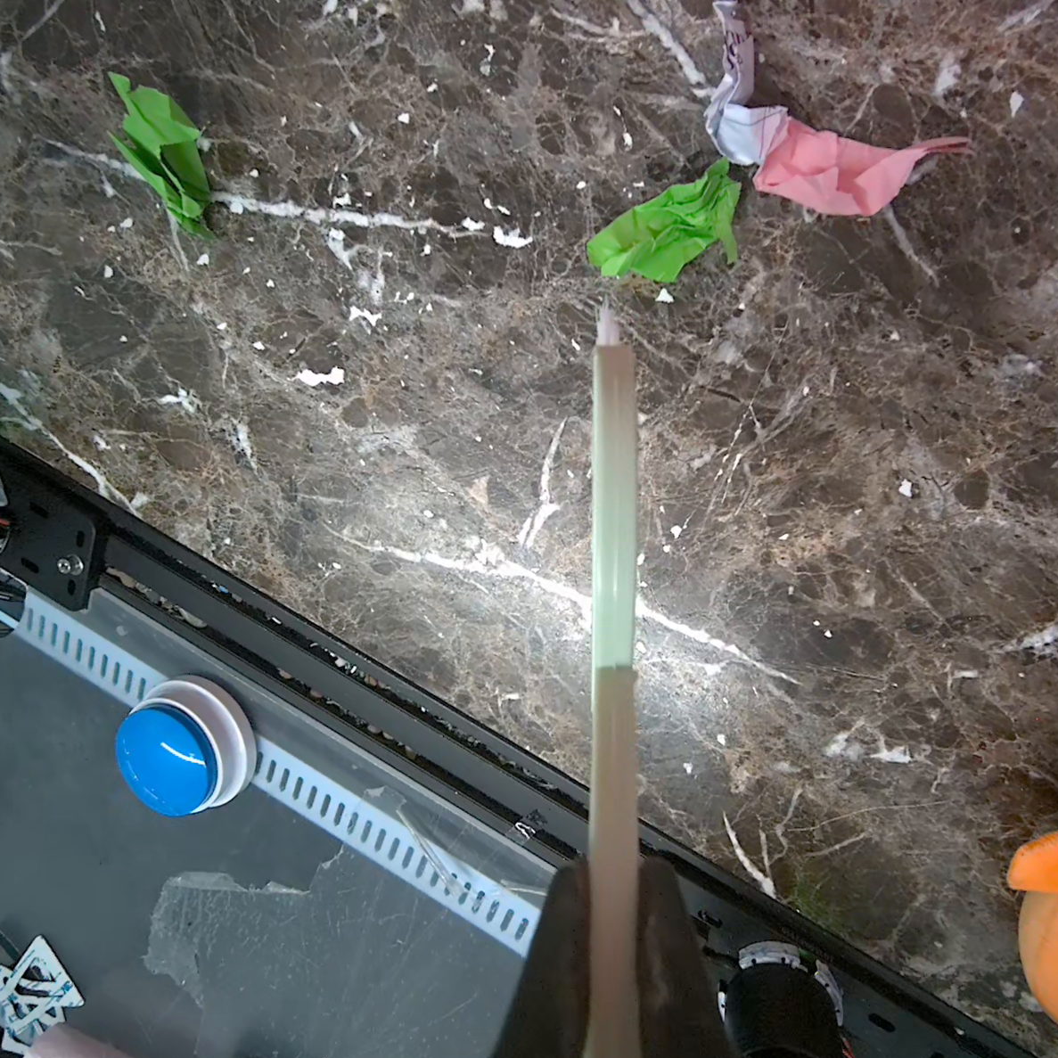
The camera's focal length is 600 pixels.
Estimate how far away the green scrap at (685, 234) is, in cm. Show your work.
True size ≈ 6.5 cm
Edge pixels: (609, 276), (735, 207)
Size in pixels = √((735 - 609)² + (276 - 207)²) = 144 px
Depth = focal length × true size / size in pixels = 600 × 6.5 / 144 = 27.1 cm
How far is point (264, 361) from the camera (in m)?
0.356
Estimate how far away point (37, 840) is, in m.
0.478
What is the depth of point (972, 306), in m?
0.276
